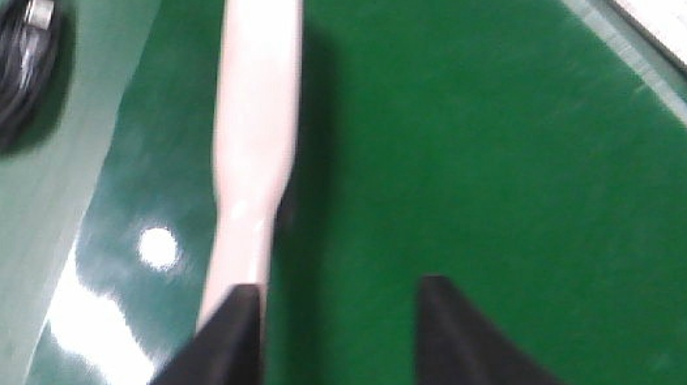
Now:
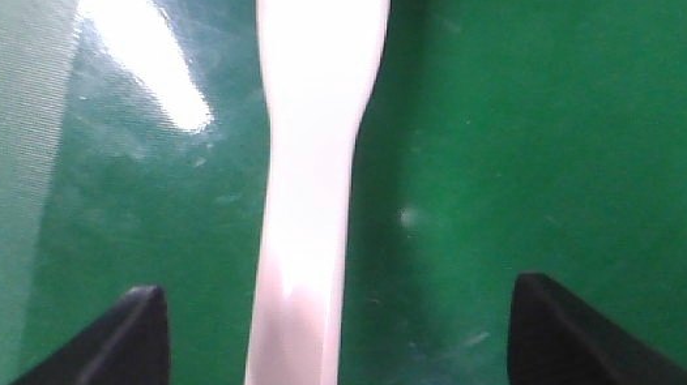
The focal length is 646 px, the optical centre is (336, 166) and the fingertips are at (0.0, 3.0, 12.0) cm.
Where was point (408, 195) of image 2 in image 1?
[325, 296]
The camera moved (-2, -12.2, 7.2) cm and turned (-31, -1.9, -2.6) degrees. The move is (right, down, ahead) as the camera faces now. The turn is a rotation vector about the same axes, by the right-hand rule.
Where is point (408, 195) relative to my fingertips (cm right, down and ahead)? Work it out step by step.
In image 1: (325, 296)
Lens distortion: small
Corrected for the turn = (325, 296) rotated by (31, 1.9, 2.6) degrees = (349, -64)
Shift in y = -64 - 195 = -259 px
Pixels from centre = -64 - 166 = -230 px
Depth = (focal length * move down - pixels from centre * move ahead) / shift = (646 * (-12.2) - (-230) * 7.2) / (-259) = (-7881.2 - (-1656)) / (-259) = -6225.2 / (-259) = 24.0 cm
Right of the camera = (x - centre x) * depth / focal length = (408 - 336) * 24.0 / 646 = 2.7 cm
Down from the camera = (y - centre y) * depth / focal length = (195 - 166) * 24.0 / 646 = 1.1 cm
Offset = (right, down, depth) - fingertips = (2.7, 1.1, 24.0) - (0.0, 3.0, 12.0) = (2.7, -1.9, 12.0) cm
Between the fingers? no
